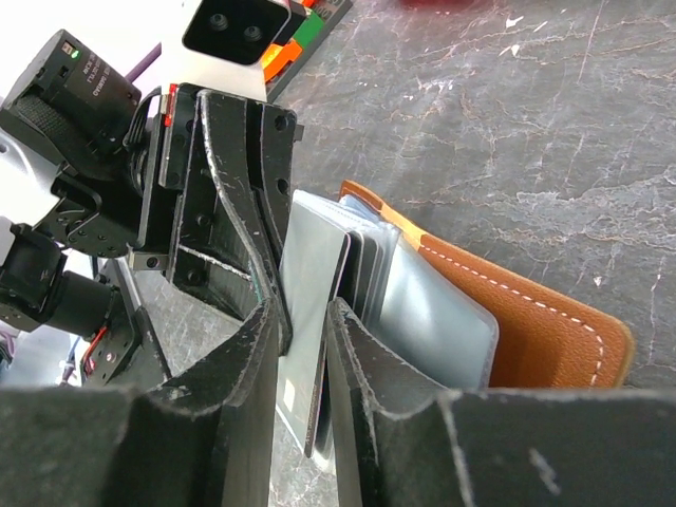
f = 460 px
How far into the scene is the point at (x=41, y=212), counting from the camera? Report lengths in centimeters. 29.4 centimeters
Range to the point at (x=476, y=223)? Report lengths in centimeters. 24.6 centimeters
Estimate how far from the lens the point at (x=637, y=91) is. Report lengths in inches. 8.7 inches
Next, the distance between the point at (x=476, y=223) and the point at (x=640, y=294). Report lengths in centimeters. 8.3 centimeters
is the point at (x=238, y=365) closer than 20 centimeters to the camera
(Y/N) Y
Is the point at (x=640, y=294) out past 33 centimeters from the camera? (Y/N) N
